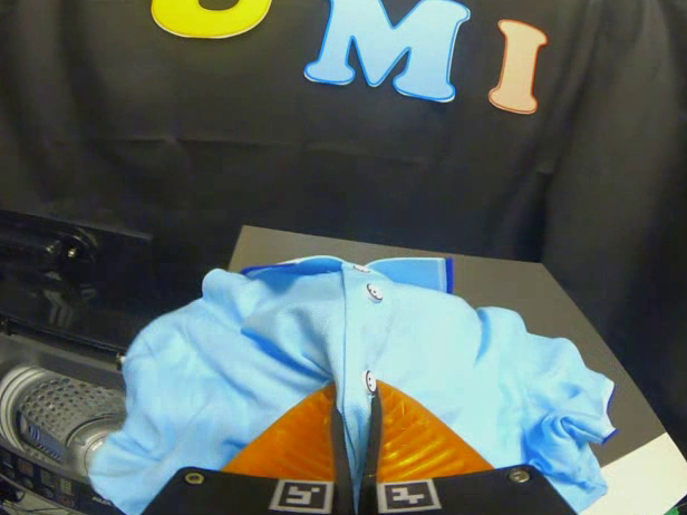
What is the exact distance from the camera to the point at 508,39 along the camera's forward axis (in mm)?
707

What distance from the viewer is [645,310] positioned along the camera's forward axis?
2.332 feet

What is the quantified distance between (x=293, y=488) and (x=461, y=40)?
95.9cm

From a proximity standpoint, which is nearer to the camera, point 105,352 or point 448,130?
point 105,352

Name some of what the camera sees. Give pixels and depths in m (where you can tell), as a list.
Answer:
- light blue polo shirt (268, 365)
- white sheet (641, 486)
- dark table (534, 298): 0.388 m
- perforated metal drum (61, 407)

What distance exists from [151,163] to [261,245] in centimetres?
57.4

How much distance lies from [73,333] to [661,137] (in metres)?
1.29

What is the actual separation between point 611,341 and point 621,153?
60.0 cm

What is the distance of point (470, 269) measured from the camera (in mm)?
430

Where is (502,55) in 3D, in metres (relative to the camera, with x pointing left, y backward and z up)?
(-0.402, -0.731, 0.589)

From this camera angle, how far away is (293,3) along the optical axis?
604 mm

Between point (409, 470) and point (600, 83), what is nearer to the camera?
point (409, 470)

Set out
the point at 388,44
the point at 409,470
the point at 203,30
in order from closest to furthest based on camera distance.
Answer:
the point at 409,470, the point at 203,30, the point at 388,44

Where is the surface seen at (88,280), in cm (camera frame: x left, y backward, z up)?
(29.8, -35.1, -3.6)

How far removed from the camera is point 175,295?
3.078 feet

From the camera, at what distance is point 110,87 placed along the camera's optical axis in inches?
23.85

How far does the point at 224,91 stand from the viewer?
69.4 cm

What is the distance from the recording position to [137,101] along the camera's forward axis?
2.127 ft
